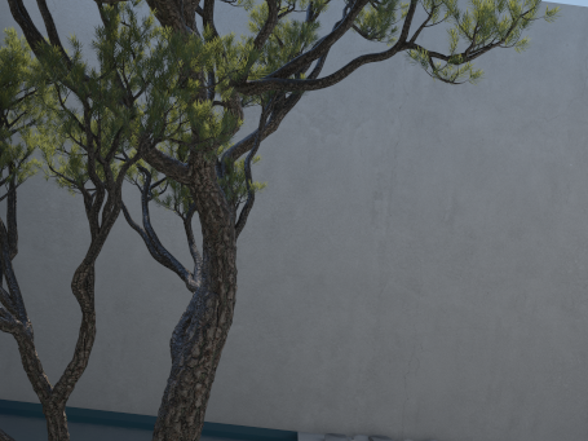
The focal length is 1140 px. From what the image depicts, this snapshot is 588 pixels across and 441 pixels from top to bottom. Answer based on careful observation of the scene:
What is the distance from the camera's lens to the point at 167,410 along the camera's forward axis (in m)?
3.88

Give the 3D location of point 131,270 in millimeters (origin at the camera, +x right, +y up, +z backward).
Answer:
(-977, -306, -6905)

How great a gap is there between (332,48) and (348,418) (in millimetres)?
2232

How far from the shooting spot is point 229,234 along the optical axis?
13.3 feet

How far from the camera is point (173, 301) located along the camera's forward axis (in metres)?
6.90

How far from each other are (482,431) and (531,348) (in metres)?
0.59

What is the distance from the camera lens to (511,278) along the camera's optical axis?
6913 millimetres

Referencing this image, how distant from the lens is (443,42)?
273 inches

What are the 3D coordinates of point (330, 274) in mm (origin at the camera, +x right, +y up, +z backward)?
(220, -330, -6911)

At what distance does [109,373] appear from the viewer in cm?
689

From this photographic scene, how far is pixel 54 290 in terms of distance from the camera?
22.6ft

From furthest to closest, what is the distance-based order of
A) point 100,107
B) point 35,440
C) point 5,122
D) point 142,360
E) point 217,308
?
point 142,360 > point 35,440 > point 5,122 > point 217,308 > point 100,107

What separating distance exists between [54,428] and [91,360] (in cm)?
300

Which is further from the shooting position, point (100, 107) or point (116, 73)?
point (116, 73)

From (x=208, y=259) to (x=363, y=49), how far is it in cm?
322

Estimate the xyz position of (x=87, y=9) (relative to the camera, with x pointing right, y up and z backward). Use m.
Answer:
(-1.22, 1.24, -6.94)

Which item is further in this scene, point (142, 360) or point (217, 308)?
point (142, 360)

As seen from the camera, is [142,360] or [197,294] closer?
[197,294]

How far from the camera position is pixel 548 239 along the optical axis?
692 cm

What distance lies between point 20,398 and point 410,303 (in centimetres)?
242

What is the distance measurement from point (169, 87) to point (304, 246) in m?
3.78

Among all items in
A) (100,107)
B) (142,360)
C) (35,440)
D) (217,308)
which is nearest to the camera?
(100,107)

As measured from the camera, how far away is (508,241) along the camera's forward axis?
22.7 feet
